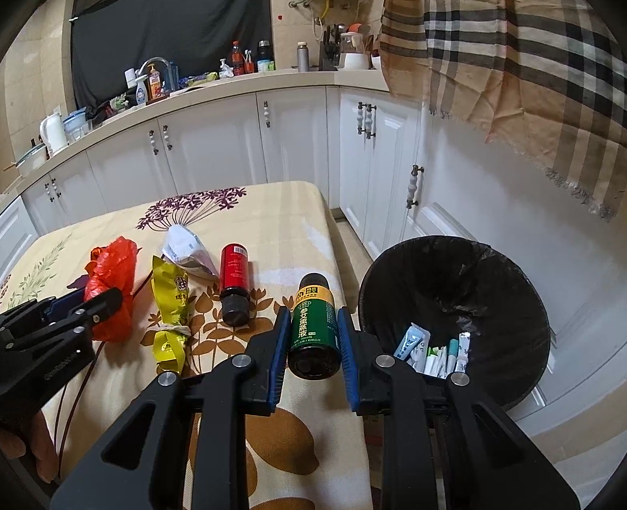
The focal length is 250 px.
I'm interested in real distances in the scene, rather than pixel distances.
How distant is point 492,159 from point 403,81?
235 mm

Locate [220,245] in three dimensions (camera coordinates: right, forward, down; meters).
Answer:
(-0.096, 0.240, -0.009)

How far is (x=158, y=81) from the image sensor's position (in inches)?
40.28

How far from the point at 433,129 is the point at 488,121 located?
22.7cm

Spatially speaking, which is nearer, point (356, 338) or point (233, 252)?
point (356, 338)

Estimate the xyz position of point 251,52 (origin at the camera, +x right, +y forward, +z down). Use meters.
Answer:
(-0.390, 1.112, -1.258)

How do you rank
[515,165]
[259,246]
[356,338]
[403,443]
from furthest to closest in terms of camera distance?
1. [515,165]
2. [259,246]
3. [356,338]
4. [403,443]

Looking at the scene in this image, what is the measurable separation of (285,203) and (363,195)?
27.58 inches

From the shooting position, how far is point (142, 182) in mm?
923

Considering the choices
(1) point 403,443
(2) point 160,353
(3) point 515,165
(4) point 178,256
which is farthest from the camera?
(3) point 515,165

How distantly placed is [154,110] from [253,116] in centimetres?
43.9

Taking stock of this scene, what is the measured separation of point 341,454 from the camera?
0.329ft

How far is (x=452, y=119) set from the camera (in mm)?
314

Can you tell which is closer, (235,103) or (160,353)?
(160,353)

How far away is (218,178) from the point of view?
1.035 meters

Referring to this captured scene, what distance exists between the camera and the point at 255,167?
1.049m

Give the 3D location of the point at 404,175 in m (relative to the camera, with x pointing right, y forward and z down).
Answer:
(0.245, 0.613, -0.216)

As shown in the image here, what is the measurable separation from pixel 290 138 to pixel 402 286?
0.892 metres

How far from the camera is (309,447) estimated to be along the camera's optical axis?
0.104 metres

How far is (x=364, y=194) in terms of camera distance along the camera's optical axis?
0.930 m

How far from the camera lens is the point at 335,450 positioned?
0.102 meters

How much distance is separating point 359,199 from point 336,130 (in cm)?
34.8

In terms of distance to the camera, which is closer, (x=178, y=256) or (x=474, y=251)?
(x=178, y=256)
